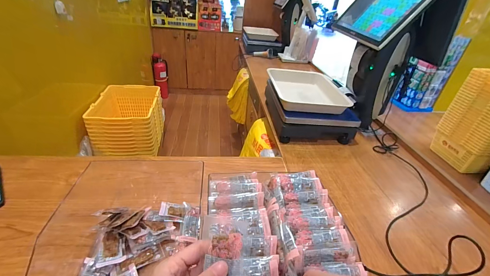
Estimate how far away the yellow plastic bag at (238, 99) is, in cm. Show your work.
Edges: (242, 68), (236, 122)
True size: about 40.5 cm
Size in pixels = sqrt((242 - 236)^2 + (122 - 68)^2) = 54 px
Focal length: about 240 px
Depth = focal length * true size / size in pixels = 240 * 40.5 / 54 = 180.0 cm
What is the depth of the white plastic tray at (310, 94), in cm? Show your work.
Edges: (267, 69), (353, 104)
True size: about 35.7 cm
Size in pixels = sqrt((353 - 267)^2 + (104 - 69)^2) = 93 px
Depth = focal length * true size / size in pixels = 240 * 35.7 / 93 = 92.1 cm
